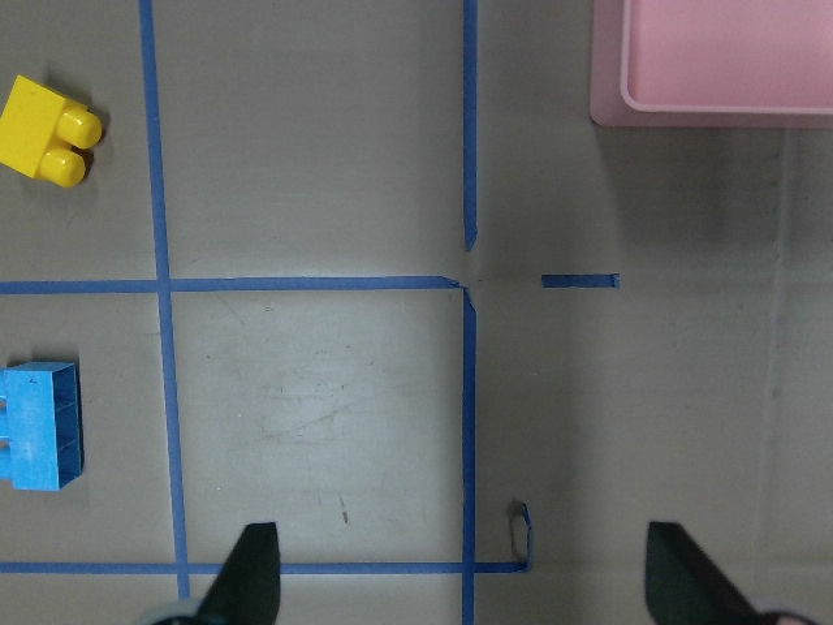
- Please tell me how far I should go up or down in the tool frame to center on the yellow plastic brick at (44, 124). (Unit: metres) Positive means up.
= 0.16
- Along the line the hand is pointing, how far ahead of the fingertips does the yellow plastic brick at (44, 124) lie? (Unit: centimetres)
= 29
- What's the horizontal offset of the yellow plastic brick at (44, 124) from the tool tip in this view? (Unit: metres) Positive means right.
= -0.28
